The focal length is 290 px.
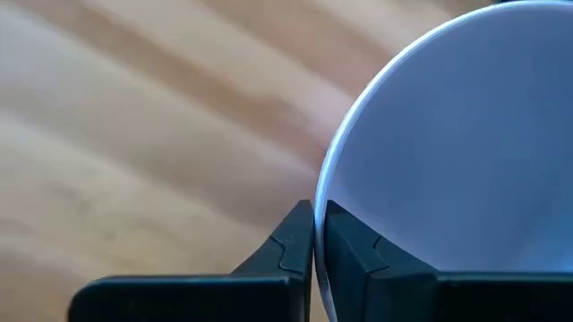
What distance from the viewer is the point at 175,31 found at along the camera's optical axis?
13.7 cm

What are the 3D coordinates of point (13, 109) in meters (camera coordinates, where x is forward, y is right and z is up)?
(0.126, -0.120, 0.023)

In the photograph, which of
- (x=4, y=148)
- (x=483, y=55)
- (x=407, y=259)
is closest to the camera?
(x=407, y=259)

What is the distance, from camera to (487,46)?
104mm

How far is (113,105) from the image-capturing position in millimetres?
134

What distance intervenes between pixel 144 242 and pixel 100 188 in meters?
0.034

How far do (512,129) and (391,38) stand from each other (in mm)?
79

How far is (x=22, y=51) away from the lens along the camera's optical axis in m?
0.124

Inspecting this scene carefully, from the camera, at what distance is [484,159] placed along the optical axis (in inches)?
4.81

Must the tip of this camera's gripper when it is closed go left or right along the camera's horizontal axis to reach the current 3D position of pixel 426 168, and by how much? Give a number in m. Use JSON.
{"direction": "right", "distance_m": 0.047}

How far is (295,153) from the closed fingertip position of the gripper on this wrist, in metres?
0.053

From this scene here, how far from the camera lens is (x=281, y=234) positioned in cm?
7.5

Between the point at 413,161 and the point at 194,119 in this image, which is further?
the point at 194,119

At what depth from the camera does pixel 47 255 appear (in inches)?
5.29

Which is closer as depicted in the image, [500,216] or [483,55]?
[483,55]

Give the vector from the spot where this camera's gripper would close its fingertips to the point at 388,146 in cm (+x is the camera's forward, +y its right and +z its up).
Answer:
(0.2, 2.8, 2.5)

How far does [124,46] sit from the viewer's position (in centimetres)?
13.3

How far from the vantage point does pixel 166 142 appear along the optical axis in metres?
0.141

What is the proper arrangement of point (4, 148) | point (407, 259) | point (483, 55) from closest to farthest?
point (407, 259)
point (483, 55)
point (4, 148)

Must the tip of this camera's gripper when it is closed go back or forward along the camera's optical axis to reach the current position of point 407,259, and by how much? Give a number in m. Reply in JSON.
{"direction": "back", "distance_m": 0.046}

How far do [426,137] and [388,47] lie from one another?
73 mm

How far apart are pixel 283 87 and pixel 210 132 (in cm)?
4.4

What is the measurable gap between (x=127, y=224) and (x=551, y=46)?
0.636ft

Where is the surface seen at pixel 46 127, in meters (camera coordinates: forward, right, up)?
(0.129, -0.109, 0.016)

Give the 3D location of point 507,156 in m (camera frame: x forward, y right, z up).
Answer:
(0.123, 0.094, 0.002)

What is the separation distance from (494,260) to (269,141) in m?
0.120
